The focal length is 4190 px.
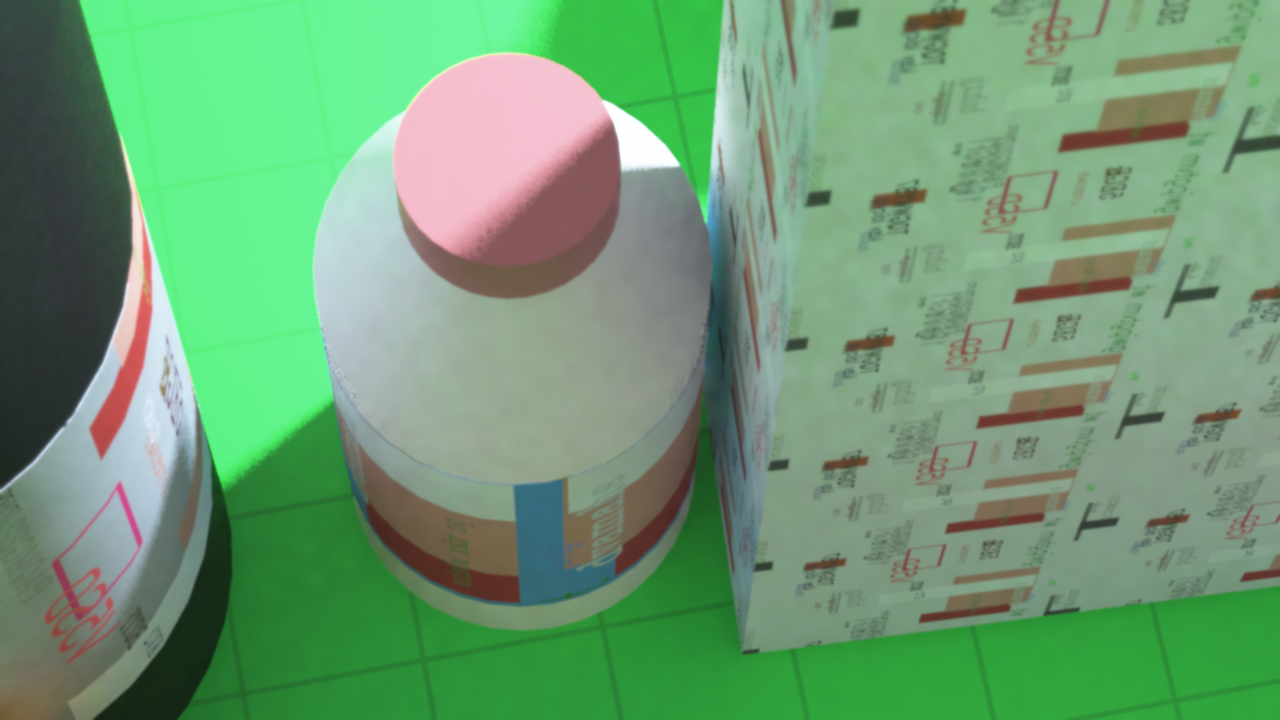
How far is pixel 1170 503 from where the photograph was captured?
0.618 metres

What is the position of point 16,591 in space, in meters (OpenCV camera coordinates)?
(-0.082, 0.031, 0.553)

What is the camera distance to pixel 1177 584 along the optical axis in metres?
0.665

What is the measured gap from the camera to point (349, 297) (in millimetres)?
580

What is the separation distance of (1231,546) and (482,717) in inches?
4.79

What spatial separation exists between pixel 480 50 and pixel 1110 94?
26.2 centimetres

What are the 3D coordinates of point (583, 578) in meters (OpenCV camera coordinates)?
(-0.009, 0.034, 0.649)

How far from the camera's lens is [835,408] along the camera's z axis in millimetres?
550

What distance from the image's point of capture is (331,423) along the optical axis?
68.3 centimetres

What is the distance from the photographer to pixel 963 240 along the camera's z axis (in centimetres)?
49.3

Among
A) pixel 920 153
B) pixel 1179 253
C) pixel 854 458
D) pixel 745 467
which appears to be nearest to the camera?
pixel 920 153

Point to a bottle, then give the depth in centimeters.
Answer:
[516,343], 56.7 centimeters

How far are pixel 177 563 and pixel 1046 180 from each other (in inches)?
7.27

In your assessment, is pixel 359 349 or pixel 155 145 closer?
pixel 359 349

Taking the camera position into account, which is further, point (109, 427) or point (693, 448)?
point (693, 448)

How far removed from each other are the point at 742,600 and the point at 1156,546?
0.065 meters

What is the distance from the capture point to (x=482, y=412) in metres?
0.576

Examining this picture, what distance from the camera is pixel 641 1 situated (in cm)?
70.7
